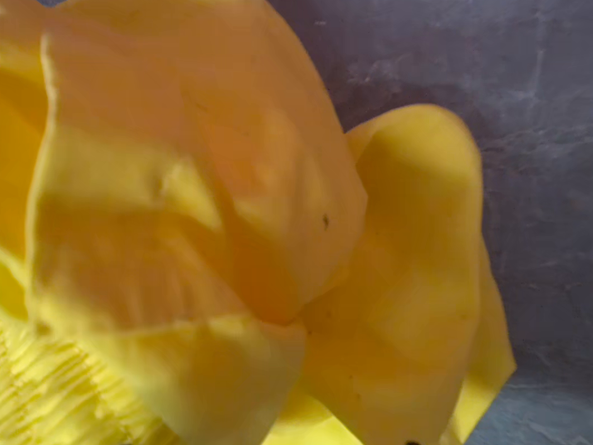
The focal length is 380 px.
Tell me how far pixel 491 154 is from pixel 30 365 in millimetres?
198

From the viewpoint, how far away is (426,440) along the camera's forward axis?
0.430 ft

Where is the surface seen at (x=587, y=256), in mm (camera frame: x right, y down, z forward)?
(123, 15, 172)

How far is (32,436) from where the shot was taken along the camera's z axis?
8.6cm

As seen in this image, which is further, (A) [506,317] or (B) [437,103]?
(B) [437,103]

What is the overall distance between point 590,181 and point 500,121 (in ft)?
0.145

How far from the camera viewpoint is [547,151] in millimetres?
184

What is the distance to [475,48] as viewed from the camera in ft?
0.652

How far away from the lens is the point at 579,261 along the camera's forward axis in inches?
6.79

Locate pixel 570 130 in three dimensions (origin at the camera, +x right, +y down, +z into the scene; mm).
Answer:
(121, -38, 184)

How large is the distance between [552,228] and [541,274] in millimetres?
20

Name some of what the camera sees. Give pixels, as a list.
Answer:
- yellow shorts [167,190]

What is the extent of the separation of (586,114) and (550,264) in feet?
0.215

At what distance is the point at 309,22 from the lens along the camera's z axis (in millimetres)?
216

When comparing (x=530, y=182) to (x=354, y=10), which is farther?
(x=354, y=10)

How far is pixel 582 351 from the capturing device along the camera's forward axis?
0.542ft

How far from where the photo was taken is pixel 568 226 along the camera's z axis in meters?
0.176
